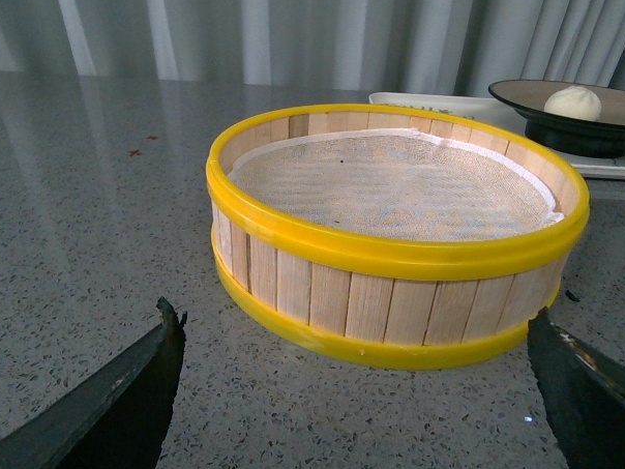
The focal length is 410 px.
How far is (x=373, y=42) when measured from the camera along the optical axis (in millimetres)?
682

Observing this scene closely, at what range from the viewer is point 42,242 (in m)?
0.270

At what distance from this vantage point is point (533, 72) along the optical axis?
68.9 centimetres

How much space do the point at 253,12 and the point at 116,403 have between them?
707 millimetres

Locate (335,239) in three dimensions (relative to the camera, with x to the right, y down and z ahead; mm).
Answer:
(9, 2, 167)

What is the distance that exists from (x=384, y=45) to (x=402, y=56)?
0.145 ft

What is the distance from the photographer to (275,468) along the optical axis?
15.1cm

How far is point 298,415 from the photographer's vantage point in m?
0.171

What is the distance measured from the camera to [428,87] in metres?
0.714

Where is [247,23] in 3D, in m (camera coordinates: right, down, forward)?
(-0.105, -0.341, 0.674)

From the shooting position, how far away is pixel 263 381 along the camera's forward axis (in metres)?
0.184

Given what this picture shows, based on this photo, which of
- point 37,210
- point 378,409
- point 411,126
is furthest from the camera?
point 411,126

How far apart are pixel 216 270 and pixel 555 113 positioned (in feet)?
1.323

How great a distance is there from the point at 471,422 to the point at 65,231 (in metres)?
0.274

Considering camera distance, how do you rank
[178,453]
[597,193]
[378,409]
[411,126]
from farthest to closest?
[597,193] > [411,126] > [378,409] > [178,453]

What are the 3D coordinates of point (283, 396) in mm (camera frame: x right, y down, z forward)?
(-13, 71, 178)

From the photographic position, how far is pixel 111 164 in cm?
38.7

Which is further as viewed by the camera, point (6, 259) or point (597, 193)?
point (597, 193)

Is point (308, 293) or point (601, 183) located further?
point (601, 183)

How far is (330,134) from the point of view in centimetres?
34.8

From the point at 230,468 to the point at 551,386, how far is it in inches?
4.55

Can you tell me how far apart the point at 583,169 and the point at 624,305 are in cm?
22.7

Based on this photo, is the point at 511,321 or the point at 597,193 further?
the point at 597,193
